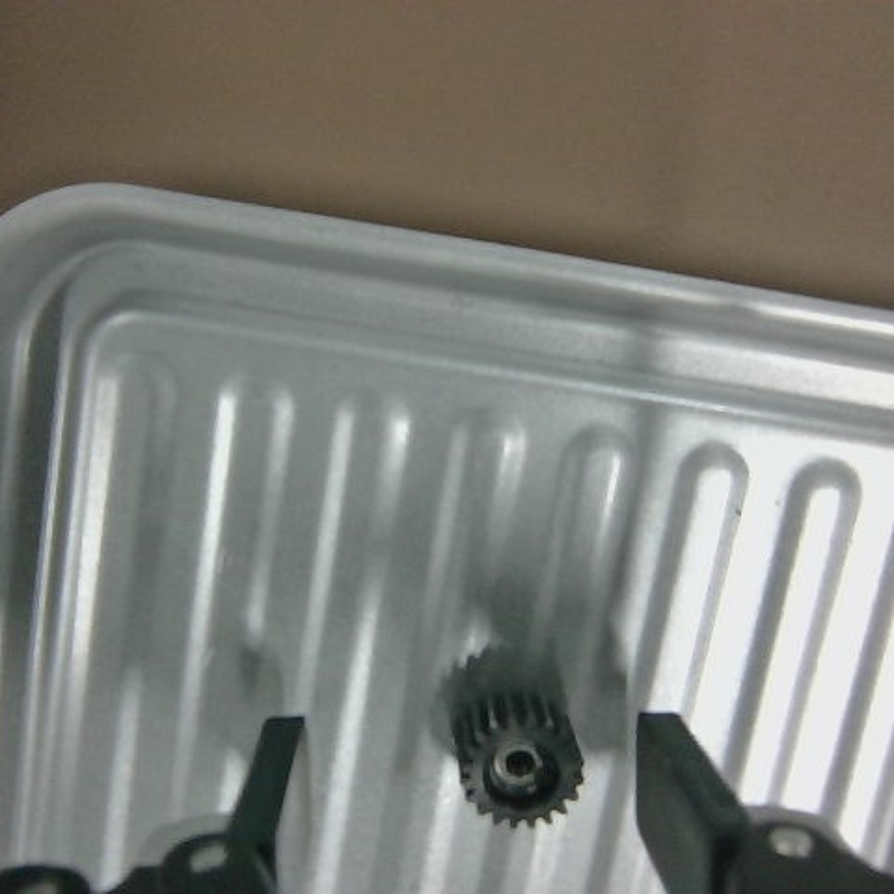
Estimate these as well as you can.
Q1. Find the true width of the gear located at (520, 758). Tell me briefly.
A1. In reality, the gear located at (520, 758) is 0.021 m wide.

